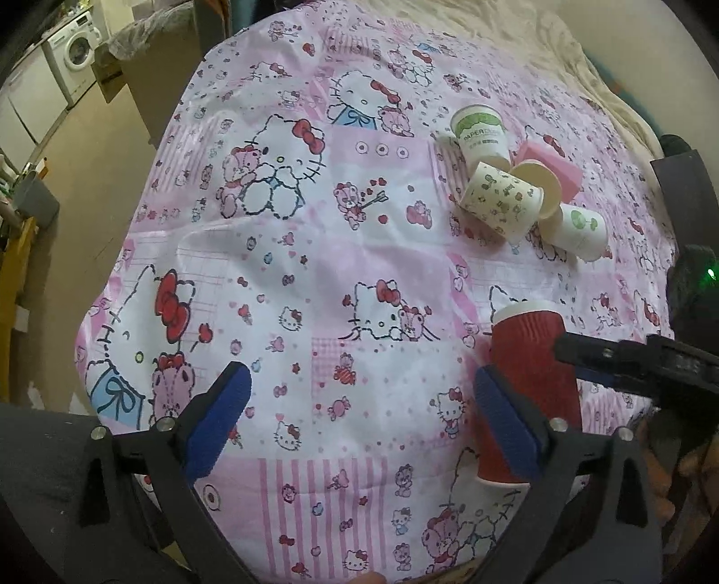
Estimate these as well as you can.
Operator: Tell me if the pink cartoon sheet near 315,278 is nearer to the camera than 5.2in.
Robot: no
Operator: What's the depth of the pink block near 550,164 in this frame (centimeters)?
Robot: About 28.4cm.
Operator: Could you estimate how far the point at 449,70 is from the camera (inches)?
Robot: The point at 449,70 sits about 15.4in away.
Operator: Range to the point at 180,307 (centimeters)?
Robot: I'd say 16.9cm.
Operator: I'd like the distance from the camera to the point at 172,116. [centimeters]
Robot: Approximately 24.0cm.
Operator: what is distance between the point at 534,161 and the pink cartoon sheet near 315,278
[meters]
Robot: Around 0.260m.
